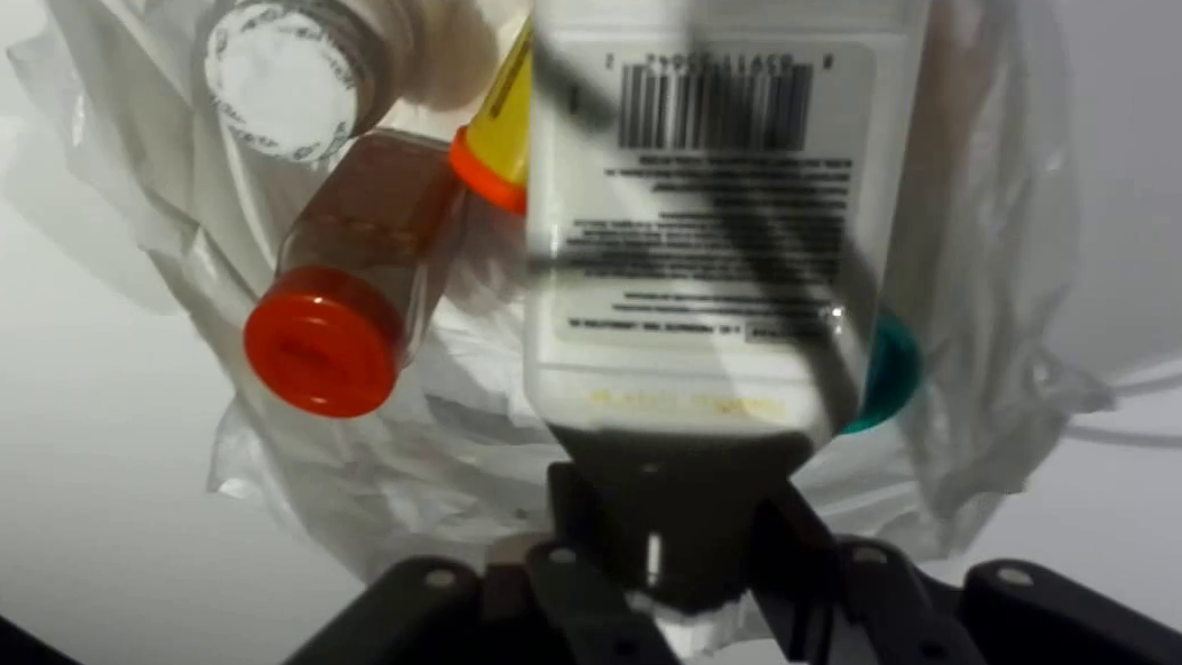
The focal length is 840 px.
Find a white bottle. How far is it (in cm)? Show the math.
Pixel: (722, 108)
Edges: (531, 289), (876, 298)
Size in the image = √((876 − 531)² + (298 − 289)²) = 345 px
Actual size ≈ 5.4 cm
Distance = focal length × actual size ÷ size in the image = 840 × 5.4 ÷ 345 = 13.1 cm
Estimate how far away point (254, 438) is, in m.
0.274
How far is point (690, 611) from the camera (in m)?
0.151
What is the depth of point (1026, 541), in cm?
38.5
